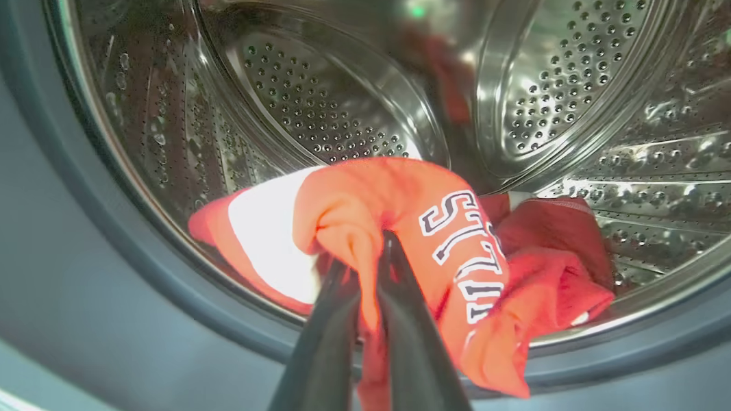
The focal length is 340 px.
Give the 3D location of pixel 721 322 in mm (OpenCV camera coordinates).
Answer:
(166, 55, 147)

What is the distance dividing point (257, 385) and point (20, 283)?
124 mm

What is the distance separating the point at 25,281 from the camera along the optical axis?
0.105 meters

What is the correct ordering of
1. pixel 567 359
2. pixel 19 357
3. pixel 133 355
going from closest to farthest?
pixel 19 357 < pixel 133 355 < pixel 567 359

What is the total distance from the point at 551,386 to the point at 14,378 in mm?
247

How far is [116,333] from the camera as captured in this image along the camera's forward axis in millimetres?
138

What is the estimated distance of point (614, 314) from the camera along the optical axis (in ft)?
0.653

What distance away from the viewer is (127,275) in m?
0.148

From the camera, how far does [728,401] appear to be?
0.440 ft

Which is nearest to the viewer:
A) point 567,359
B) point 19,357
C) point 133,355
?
point 19,357

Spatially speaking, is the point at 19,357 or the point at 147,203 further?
the point at 147,203

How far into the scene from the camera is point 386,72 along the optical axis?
0.367 m

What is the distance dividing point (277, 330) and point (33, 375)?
0.420 ft

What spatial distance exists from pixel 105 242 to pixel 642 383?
0.866 ft

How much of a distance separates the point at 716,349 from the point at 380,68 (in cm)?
34.1

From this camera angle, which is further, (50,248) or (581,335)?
(581,335)

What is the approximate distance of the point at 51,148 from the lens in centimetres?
11.0

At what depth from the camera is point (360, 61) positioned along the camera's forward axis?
0.359 m

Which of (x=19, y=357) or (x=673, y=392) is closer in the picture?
(x=19, y=357)

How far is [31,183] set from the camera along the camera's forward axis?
0.339ft

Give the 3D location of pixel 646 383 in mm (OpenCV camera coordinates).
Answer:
(144, 92, 167)

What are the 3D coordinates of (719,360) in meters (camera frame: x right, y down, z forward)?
(0.160, 0.070, 0.142)
